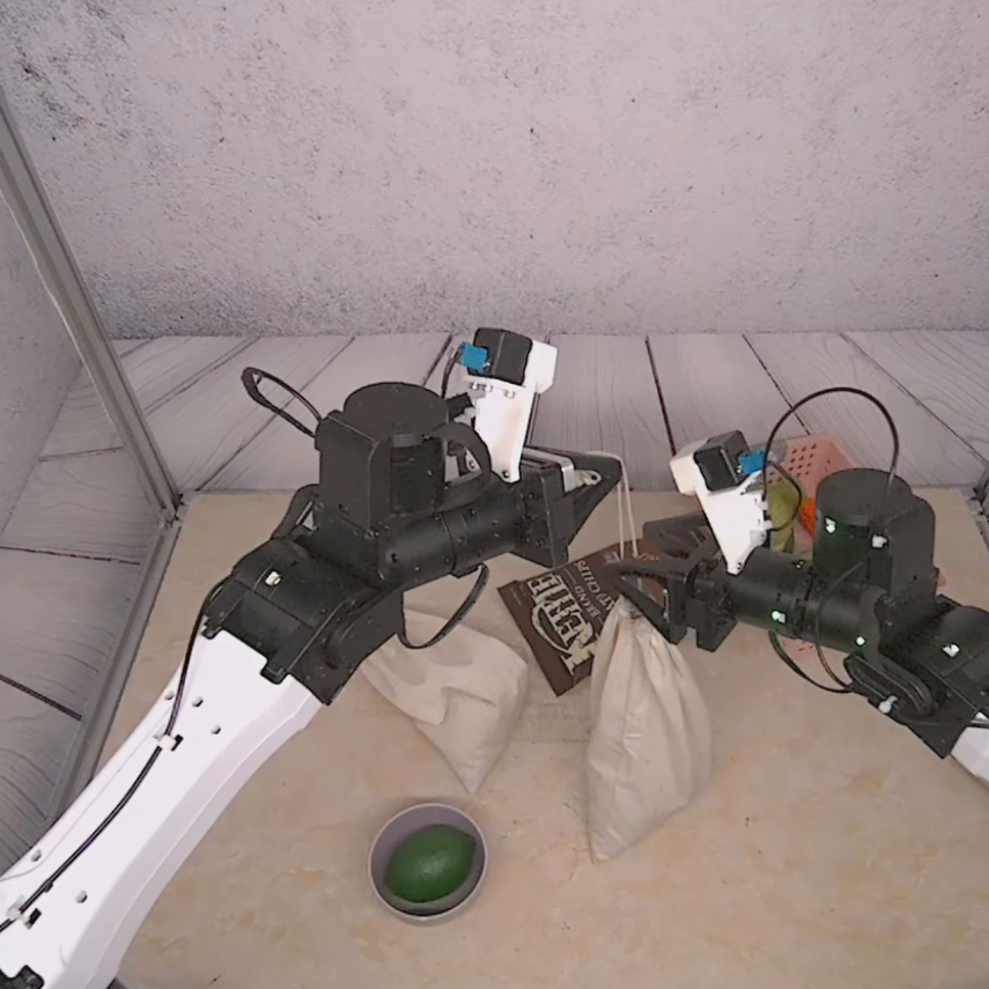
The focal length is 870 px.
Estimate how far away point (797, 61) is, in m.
0.850
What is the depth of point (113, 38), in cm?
82.8
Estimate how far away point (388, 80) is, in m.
0.864
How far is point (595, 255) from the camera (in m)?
1.001
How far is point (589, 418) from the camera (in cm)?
117.1
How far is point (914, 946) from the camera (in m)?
0.838
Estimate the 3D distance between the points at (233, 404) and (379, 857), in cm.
63.5
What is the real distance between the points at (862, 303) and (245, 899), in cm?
95.8
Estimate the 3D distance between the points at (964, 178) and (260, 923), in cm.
106.1
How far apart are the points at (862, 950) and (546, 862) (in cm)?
31.4
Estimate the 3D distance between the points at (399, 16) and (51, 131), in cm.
38.0
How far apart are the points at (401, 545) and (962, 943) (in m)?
0.703
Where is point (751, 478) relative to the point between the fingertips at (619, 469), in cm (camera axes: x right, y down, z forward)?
8.5, 1.0, -3.4
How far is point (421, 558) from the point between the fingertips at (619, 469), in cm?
17.7
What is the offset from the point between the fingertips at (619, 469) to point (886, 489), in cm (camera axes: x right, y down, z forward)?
15.5, 2.2, -8.7
